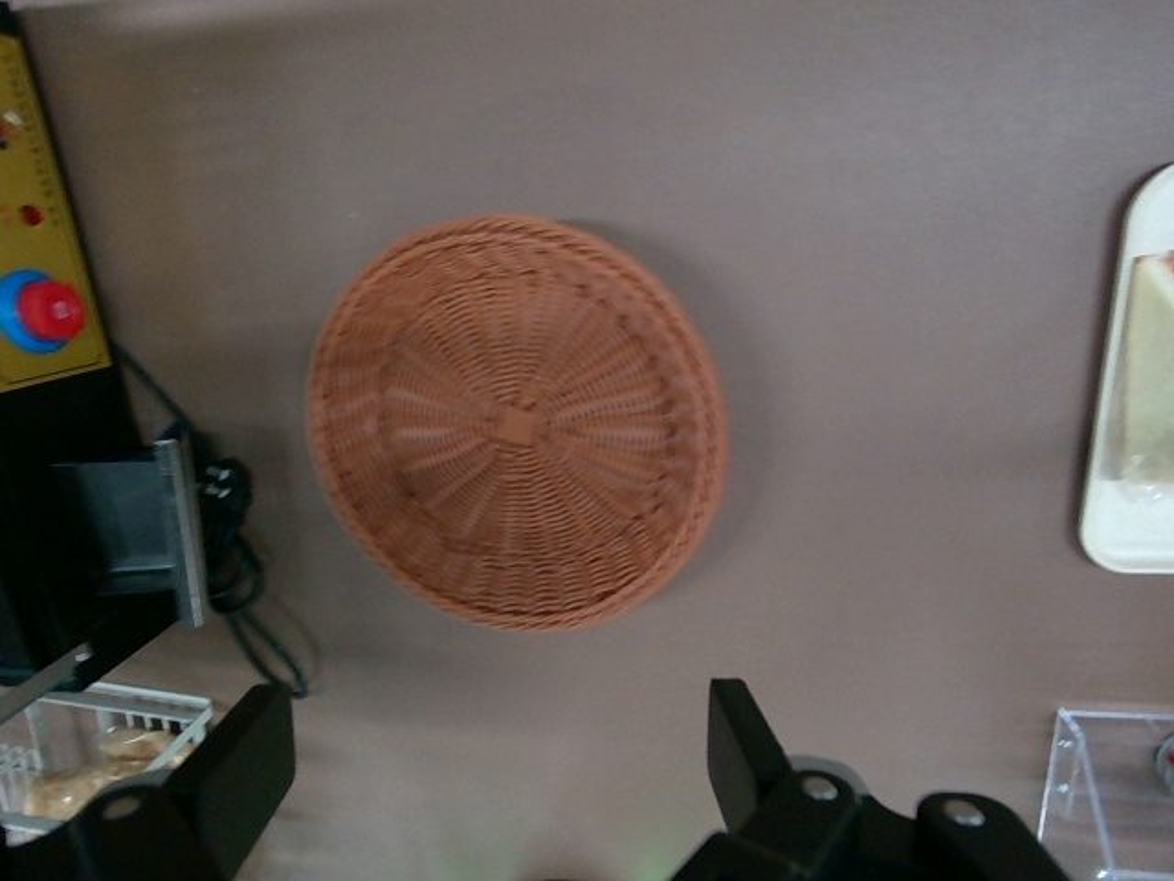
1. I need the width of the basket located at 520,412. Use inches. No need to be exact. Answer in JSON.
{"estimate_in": 11}
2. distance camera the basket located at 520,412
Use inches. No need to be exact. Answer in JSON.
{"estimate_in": 21}
